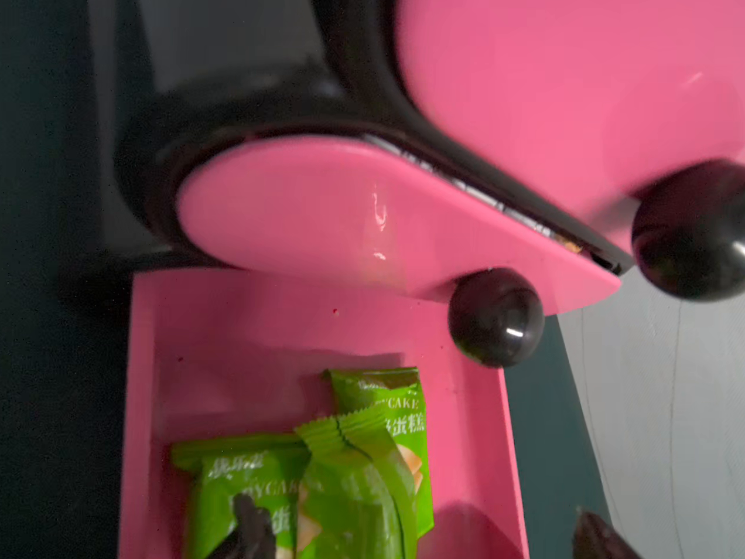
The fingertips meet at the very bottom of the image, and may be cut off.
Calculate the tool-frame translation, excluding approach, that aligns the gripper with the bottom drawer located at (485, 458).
3.1 centimeters to the right / 7.3 centimeters down
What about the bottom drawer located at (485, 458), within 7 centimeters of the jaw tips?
No
